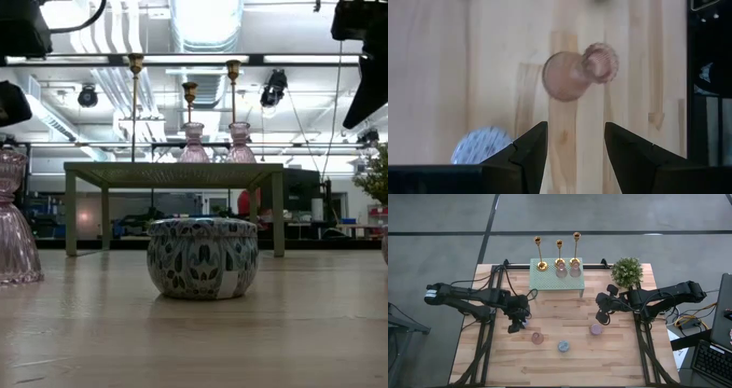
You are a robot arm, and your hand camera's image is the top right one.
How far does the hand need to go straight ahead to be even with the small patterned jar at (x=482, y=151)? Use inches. 1.8 in
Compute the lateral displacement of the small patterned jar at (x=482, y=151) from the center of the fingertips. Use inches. 3.4 in to the left
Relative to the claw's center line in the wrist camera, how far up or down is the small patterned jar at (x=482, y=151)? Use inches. 2.0 in down
